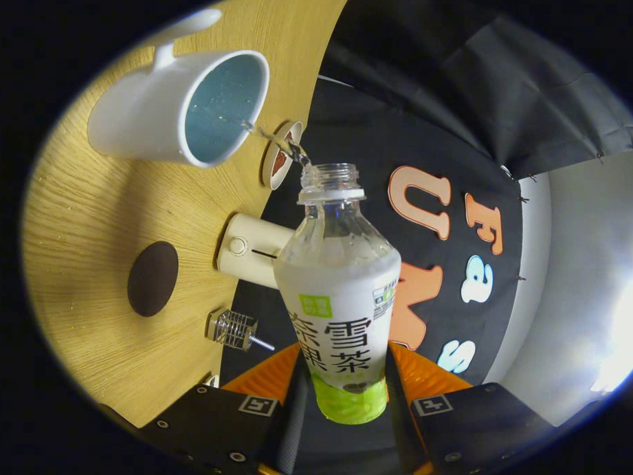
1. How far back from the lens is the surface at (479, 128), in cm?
About 81.9 cm
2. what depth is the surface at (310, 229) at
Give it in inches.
About 3.7 in
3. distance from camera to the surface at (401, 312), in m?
About 0.657 m
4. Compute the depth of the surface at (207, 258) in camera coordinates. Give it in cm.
About 34.8 cm
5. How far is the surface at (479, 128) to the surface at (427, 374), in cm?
About 131.0 cm
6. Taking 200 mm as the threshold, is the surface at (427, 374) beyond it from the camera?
No
